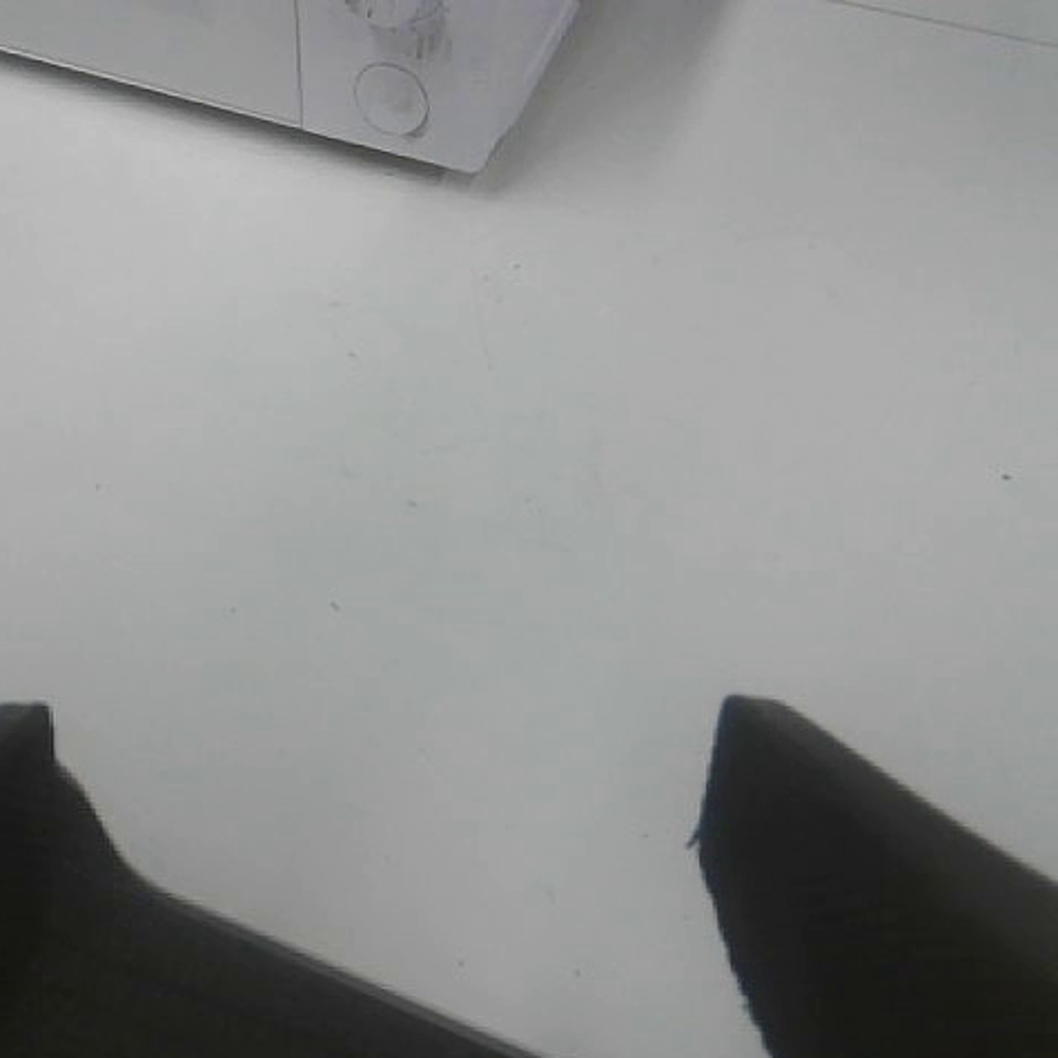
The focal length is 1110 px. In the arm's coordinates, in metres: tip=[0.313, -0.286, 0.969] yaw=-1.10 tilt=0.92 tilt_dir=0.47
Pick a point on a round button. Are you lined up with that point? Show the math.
Round button: at (390, 96)
Going straight down, the gripper lands at: (355, 1040)
Offset right in the picture ≈ 0.013 m
Offset up in the picture ≈ 0.385 m
Picture right, in the arm's axes = (cos(yaw), sin(yaw)) = (cos(-1.10), sin(-1.10)) = (0.454, -0.891)
Picture up, in the arm's axes = (-sin(yaw), cos(yaw)) = (0.891, 0.454)
Move = offset right · picture right + offset up · picture up = 0.013 · (0.454, -0.891) + 0.385 · (0.891, 0.454) = (0.349, 0.163) m
Target = tip + move = (0.313, -0.286) + (0.349, 0.163) = (0.662, -0.123) m
Length of the move = √(0.349² + 0.163²) = 0.385 m
Lined up (within 0.02 m)? 0.385 ≥ 0.02, so no
